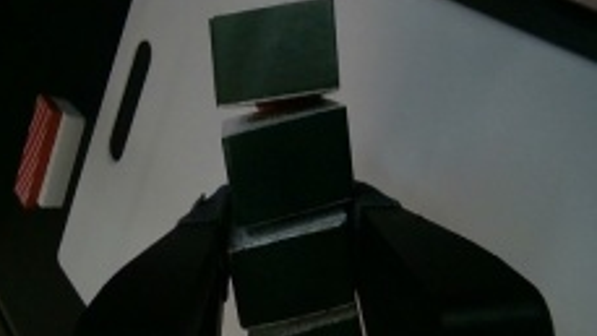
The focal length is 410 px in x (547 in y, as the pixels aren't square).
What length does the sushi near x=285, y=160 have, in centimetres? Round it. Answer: It's 3 cm long.
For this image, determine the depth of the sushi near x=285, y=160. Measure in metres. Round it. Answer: Around 0.11 m.
